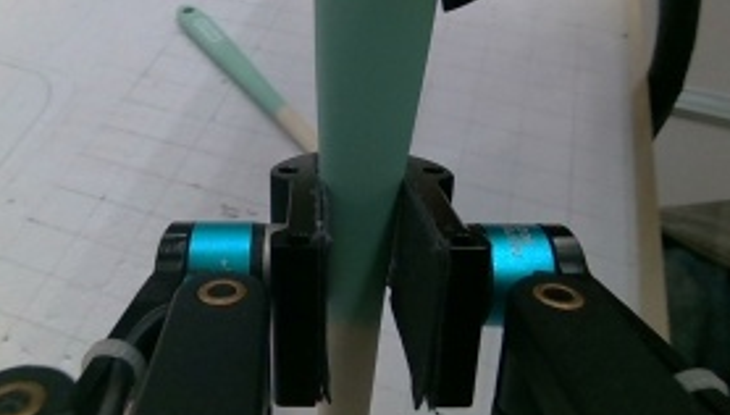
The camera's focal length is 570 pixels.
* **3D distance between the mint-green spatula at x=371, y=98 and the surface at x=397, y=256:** 2.9 cm.
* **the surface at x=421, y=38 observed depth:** 8.1 cm.
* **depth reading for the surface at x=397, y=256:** 9.9 cm.
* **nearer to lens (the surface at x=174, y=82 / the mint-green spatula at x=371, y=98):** The mint-green spatula at x=371, y=98.
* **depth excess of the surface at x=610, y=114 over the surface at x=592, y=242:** 4.9 cm.
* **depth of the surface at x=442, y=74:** 30.1 cm.
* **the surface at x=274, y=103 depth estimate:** 27.1 cm.
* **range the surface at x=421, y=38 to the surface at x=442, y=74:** 22.8 cm.
